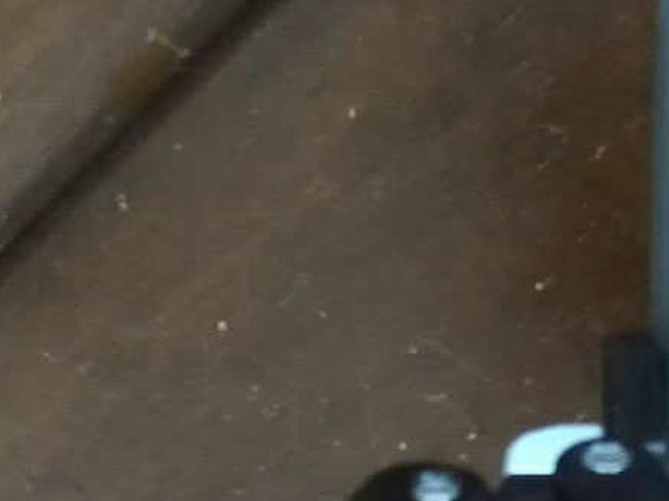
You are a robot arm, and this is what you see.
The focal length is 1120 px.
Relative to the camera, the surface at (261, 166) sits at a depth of 233mm.
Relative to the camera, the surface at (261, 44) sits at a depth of 229mm.
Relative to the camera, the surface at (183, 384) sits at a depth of 244mm.
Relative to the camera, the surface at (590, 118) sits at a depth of 218mm.
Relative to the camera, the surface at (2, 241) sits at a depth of 239mm.
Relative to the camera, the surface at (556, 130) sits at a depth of 220mm.
